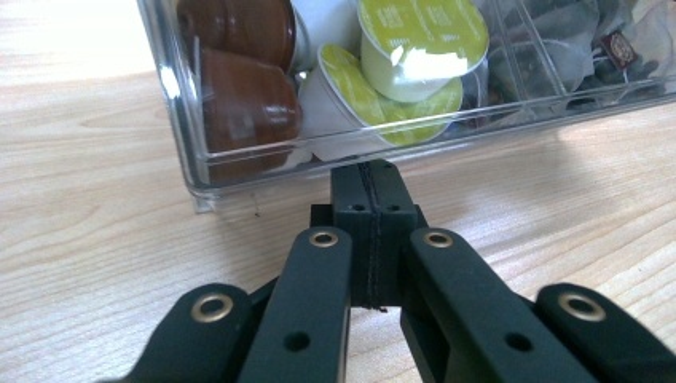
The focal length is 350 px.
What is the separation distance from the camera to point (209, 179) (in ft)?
0.324

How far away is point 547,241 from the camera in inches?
7.88

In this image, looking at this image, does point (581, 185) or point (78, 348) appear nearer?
point (78, 348)

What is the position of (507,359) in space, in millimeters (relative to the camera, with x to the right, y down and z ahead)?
(24, 23, 48)

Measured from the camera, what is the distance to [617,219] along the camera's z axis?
0.219m

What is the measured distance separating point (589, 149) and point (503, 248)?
129mm

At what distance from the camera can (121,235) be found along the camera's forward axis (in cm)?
16.3

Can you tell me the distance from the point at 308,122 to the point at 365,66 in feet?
0.100

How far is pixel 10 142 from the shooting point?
180mm

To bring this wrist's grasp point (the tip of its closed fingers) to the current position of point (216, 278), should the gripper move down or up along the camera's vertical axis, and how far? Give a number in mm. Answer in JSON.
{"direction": "down", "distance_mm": 32}

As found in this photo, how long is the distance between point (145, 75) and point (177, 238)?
0.123 m

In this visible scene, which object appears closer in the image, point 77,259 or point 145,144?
point 77,259

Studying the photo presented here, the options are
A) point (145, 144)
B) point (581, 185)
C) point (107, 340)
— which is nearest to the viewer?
point (107, 340)

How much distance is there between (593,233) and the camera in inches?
8.24

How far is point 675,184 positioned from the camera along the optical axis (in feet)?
0.812

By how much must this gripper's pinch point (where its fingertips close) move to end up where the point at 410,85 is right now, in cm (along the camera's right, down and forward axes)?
(1.7, -4.6, 1.1)

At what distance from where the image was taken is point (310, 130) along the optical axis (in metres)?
0.126

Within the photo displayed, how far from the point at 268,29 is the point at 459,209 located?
0.464 feet

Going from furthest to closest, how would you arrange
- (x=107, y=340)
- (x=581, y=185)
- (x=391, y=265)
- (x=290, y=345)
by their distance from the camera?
(x=581, y=185) → (x=107, y=340) → (x=391, y=265) → (x=290, y=345)

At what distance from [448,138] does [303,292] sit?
91 millimetres

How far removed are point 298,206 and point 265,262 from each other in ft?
0.117

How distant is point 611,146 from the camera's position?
26.1cm

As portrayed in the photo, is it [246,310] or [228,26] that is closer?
[246,310]

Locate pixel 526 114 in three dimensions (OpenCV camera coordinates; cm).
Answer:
(8.3, -3.4, 15.2)

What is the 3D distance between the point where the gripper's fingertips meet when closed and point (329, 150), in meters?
0.024

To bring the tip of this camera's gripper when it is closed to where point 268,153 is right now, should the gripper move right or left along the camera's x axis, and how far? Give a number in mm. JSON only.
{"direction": "left", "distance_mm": 32}

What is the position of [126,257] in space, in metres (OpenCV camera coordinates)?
(-0.097, 0.030, 0.157)
